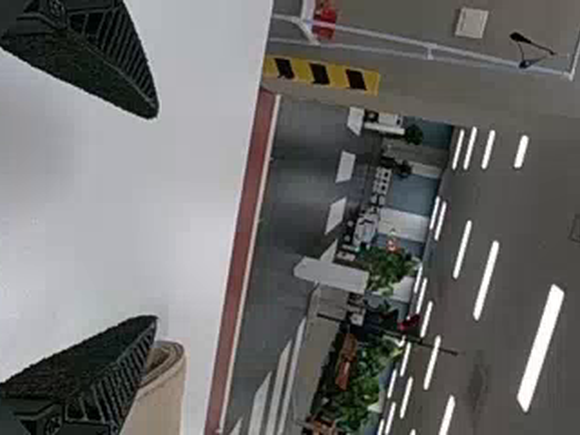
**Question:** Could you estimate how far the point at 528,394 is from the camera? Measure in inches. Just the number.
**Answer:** 140.7

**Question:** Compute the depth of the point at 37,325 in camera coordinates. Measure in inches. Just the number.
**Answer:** 9.8

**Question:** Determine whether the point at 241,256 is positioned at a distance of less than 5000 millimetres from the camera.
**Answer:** yes

